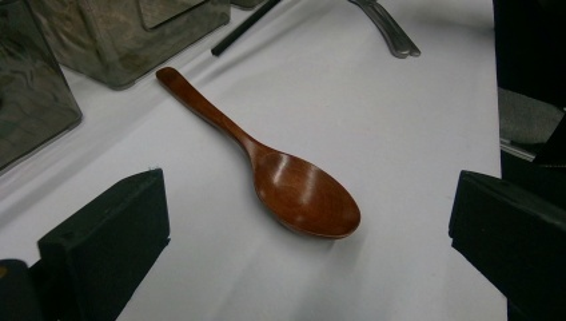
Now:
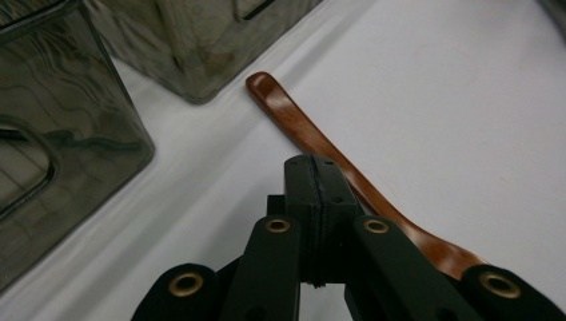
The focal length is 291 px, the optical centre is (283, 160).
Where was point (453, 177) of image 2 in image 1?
[301, 125]
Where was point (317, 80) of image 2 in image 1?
[211, 74]
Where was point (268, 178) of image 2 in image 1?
[168, 131]
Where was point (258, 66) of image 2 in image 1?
[168, 66]
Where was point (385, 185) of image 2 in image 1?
[252, 131]
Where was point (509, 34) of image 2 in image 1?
[353, 45]
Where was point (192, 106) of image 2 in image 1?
[114, 91]
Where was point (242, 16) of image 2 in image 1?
[149, 26]
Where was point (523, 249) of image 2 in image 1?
[342, 162]
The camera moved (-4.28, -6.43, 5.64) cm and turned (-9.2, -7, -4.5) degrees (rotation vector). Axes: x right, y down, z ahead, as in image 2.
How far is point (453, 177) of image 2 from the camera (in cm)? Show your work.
In image 1: (301, 125)
Lens distortion: small
Corrected for the turn = (301, 125) rotated by (9.2, 7, 4.5) degrees = (343, 78)
Disparity in x = 343 - 453 = -110 px
Pixels from centre = 343 - 283 = 60 px
Depth = (focal length × move right - pixels from centre × move ahead) / disparity = (291 × (-4.28) - 60 × 5.64) / (-110) = (-1245.48 - 338.4) / (-110) = -1583.88 / (-110) = 14.4 cm
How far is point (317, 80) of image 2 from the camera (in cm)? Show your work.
In image 1: (211, 74)
Lens distortion: small
Corrected for the turn = (211, 74) rotated by (9.2, 7, 4.5) degrees = (254, 18)
Disparity in x = 254 - 317 = -63 px
Pixels from centre = 254 - 283 = -29 px
Depth = (focal length × move right - pixels from centre × move ahead) / disparity = (291 × (-4.28) - (-29) × 5.64) / (-63) = (-1245.48 - (-163.56)) / (-63) = -1081.92 / (-63) = 17.2 cm
